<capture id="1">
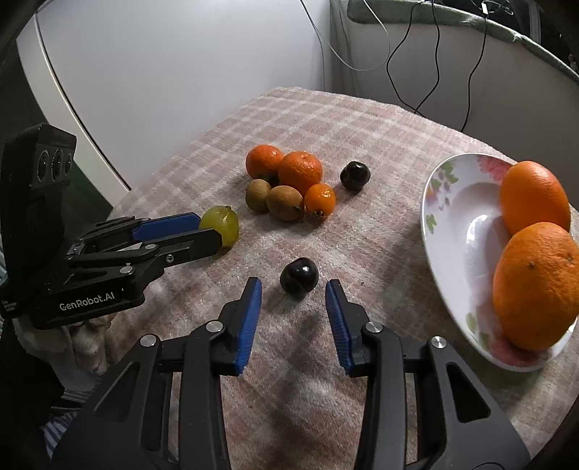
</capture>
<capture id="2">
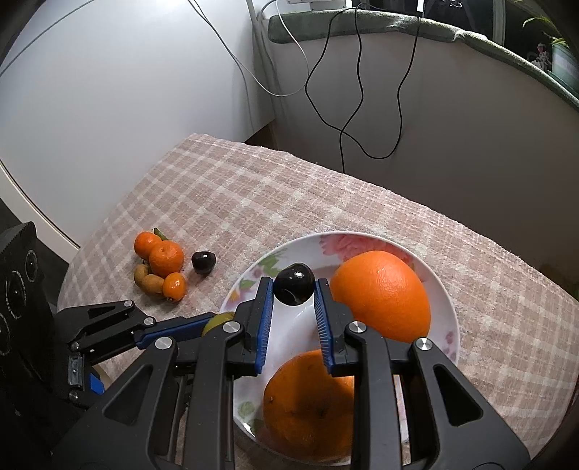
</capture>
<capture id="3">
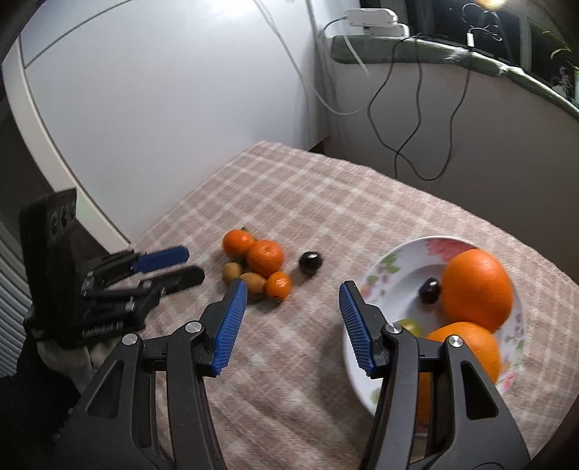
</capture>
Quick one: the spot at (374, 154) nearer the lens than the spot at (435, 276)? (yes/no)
no
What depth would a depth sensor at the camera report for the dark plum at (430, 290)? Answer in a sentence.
The camera depth at the dark plum at (430, 290) is 16.1 cm.
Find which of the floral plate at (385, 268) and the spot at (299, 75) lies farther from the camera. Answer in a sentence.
For the floral plate at (385, 268) versus the spot at (299, 75), the deeper object is the spot at (299, 75).
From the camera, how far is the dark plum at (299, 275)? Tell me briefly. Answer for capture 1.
The depth of the dark plum at (299, 275) is 12.6 cm.
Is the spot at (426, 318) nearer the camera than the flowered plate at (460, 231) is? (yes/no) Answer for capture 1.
yes
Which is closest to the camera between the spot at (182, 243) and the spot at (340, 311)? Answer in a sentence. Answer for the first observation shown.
From the camera's viewpoint, the closer of the spot at (182, 243) and the spot at (340, 311) is the spot at (340, 311).
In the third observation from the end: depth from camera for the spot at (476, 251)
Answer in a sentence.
The spot at (476, 251) has a depth from the camera of 12.3 cm.
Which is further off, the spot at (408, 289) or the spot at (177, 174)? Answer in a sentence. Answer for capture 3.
Between the spot at (408, 289) and the spot at (177, 174), the more distant from the lens is the spot at (177, 174).
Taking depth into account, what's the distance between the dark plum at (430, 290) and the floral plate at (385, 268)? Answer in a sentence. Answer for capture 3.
The distance separating the dark plum at (430, 290) and the floral plate at (385, 268) is roughly 4.7 cm.
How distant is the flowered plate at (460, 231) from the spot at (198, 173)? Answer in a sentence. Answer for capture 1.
The direct distance between the spot at (198, 173) and the flowered plate at (460, 231) works out to 27.9 cm.
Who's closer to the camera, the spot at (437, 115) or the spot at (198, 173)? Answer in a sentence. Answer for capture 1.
Weighing the spot at (437, 115) against the spot at (198, 173) for camera distance, the nearer is the spot at (198, 173).
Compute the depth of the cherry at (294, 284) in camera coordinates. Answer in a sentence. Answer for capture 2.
The range from the camera to the cherry at (294, 284) is 11.2 cm.
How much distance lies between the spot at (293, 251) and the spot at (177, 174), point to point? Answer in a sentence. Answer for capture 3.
A straight line from the spot at (293, 251) to the spot at (177, 174) would be 27.6 cm long.
